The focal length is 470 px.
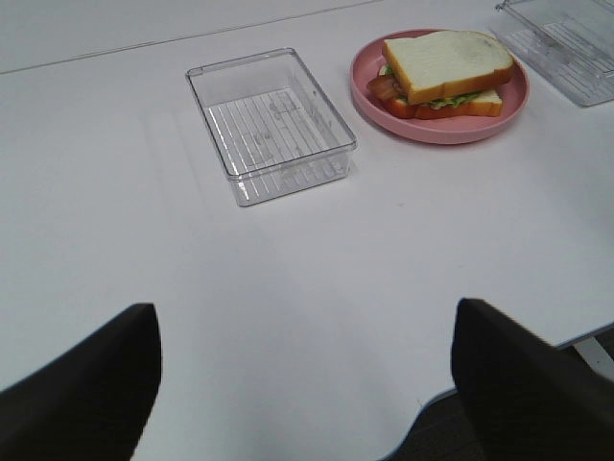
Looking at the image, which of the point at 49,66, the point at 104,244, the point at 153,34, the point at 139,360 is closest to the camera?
the point at 139,360

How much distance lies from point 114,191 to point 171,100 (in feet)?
0.51

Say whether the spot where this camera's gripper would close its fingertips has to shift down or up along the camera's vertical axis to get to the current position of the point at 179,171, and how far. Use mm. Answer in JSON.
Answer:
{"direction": "up", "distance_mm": 72}

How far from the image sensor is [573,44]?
2.179 ft

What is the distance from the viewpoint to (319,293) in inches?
16.05

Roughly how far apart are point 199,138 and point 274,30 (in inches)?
9.93

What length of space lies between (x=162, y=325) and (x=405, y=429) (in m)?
0.20

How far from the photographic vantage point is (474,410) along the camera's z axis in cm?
10.9

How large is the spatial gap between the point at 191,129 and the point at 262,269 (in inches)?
8.53

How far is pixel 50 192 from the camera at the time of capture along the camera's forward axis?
48.7 cm

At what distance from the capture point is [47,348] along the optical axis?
37.8cm

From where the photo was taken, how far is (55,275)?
42.2 centimetres

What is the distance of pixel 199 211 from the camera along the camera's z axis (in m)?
0.47

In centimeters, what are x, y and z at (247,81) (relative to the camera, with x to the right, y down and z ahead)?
(-7.0, -15.7, 57.9)

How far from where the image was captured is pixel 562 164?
51.0 cm

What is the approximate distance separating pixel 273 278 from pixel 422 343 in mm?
136

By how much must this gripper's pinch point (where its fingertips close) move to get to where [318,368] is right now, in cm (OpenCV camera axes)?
(1.0, 9.0, 24.4)

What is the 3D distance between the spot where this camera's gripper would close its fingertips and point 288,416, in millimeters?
250

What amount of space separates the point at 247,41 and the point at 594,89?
457 mm

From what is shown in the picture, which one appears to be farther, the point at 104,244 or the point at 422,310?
the point at 104,244

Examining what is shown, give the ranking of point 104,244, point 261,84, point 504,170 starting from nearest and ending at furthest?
point 104,244 → point 504,170 → point 261,84

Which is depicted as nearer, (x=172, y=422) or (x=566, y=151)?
(x=172, y=422)

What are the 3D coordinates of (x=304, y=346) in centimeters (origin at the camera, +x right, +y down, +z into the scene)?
(0.0, 10.8, 37.6)

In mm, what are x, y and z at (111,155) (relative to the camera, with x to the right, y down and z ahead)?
(-213, -60, 524)

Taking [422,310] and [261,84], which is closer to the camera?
[422,310]

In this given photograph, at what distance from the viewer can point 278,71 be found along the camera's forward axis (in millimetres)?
585

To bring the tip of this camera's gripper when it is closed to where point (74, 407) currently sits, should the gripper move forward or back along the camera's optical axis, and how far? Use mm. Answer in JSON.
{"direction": "back", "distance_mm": 42}
